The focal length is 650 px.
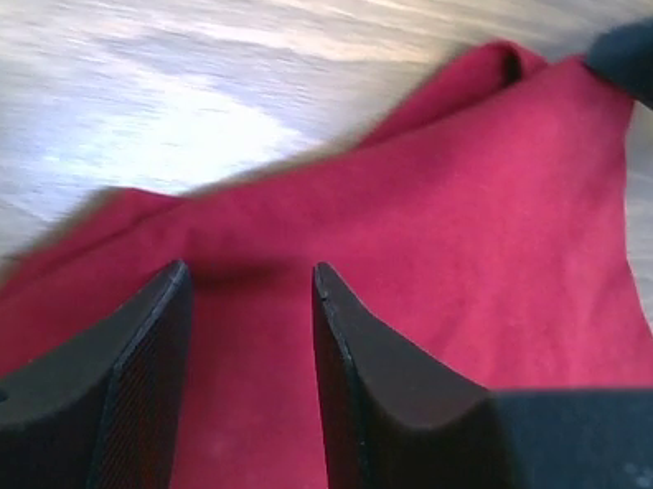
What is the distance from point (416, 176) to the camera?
0.188 meters

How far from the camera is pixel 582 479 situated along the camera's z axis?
3.2cm

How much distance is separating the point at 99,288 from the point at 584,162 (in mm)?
179

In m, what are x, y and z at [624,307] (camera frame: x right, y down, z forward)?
(0.119, 0.025, 0.271)

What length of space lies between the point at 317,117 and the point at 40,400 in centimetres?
13.0

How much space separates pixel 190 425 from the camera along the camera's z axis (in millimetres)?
153

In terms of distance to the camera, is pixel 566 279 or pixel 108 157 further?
pixel 566 279

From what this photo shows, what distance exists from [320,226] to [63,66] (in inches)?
2.95

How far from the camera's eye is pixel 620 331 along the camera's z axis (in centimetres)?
26.9

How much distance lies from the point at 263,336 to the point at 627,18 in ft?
0.794

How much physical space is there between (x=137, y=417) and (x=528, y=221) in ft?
0.542

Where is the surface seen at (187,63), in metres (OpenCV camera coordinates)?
(-0.035, -0.045, 0.157)

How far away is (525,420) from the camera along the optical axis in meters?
0.034

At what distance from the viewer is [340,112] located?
0.192 metres

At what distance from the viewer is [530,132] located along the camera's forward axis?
0.700 ft

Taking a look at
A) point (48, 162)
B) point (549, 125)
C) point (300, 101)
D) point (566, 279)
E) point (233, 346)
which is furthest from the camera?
point (566, 279)

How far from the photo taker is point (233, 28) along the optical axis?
16.4 cm

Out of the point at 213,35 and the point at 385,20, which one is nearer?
the point at 213,35

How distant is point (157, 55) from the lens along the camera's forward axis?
151 millimetres

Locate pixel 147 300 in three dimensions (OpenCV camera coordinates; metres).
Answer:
(-0.032, 0.010, 0.115)

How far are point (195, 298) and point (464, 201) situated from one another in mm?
91

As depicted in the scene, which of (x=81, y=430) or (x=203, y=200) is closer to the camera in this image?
(x=81, y=430)

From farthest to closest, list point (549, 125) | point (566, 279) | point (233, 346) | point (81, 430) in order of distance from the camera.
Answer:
1. point (566, 279)
2. point (549, 125)
3. point (233, 346)
4. point (81, 430)
